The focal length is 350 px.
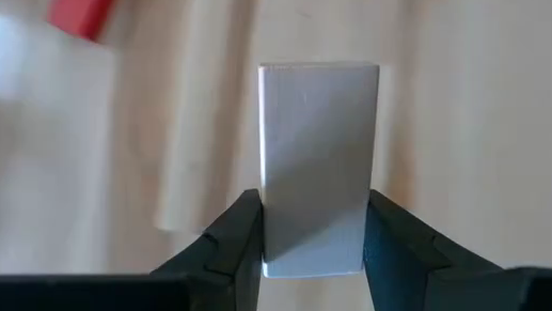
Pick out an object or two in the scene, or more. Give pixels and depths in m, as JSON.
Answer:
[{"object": "plain wood block", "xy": [317, 167], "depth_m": 0.091}]

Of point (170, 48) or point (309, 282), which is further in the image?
point (170, 48)

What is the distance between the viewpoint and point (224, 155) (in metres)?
0.213

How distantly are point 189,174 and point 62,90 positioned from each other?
10.7cm

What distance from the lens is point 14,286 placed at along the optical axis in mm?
35

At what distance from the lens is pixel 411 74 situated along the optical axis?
201 millimetres

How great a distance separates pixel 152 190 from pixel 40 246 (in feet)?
0.278

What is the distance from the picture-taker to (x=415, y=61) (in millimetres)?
202

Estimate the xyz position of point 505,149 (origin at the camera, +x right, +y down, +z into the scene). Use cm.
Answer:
(12.9, -0.4, 19.1)

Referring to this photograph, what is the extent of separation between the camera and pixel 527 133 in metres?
0.190

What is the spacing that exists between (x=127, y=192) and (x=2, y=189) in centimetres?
9.0

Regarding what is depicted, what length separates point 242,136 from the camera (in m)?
0.213

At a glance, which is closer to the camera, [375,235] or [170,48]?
[375,235]

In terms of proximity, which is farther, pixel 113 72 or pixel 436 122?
pixel 113 72

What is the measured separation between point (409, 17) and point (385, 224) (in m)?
0.167

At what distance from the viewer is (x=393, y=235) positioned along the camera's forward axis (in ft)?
0.251

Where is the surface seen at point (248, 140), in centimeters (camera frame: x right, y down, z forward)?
(-1.7, -0.9, 21.2)

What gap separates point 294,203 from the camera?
0.094 metres
